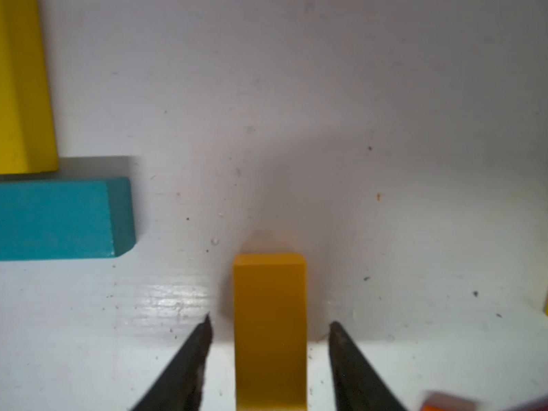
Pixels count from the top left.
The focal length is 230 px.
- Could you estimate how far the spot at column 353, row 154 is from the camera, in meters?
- 0.10 meters
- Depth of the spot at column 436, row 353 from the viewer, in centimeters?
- 12 centimeters
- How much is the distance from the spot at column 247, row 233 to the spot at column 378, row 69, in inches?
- 3 inches
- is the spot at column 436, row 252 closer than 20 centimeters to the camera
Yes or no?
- yes
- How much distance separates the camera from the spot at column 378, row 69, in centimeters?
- 9 centimeters
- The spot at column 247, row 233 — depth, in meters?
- 0.10 meters
